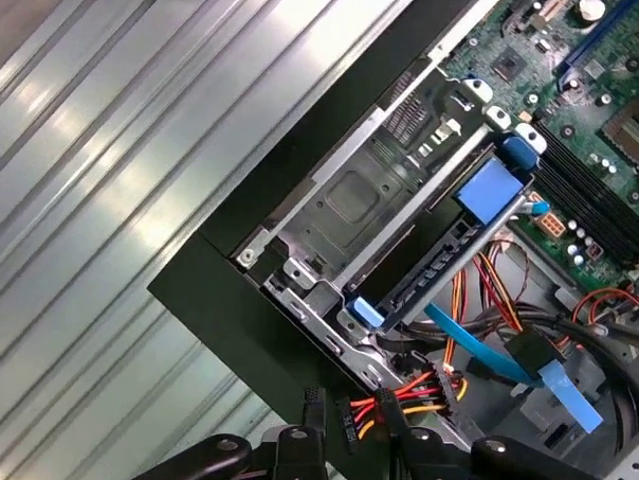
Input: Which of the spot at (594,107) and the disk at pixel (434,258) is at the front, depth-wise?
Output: It looks like the disk at pixel (434,258) is nearer.
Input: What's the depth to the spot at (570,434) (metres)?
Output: The spot at (570,434) sits about 0.327 metres away.
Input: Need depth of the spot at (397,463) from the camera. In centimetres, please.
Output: Looks like 10.6 centimetres.
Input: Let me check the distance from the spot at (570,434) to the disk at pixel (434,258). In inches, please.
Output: The distance is about 9.5 inches.
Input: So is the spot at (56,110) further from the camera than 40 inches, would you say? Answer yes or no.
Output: No
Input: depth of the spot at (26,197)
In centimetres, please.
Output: Close to 36.6 centimetres.
